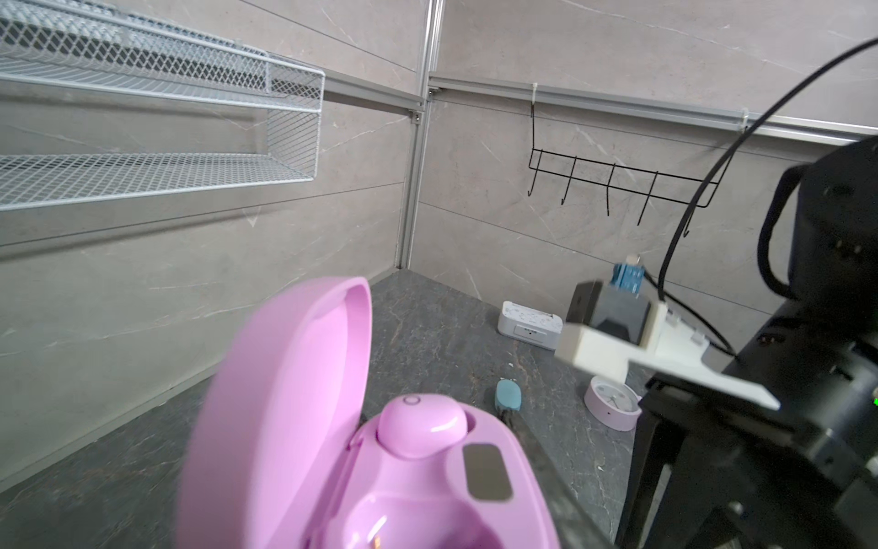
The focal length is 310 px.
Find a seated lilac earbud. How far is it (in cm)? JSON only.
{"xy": [422, 422], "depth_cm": 7.1}
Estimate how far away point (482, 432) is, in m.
0.072
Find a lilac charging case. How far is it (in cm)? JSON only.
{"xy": [425, 481], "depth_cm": 6.2}
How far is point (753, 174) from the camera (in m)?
0.563
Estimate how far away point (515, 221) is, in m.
0.786
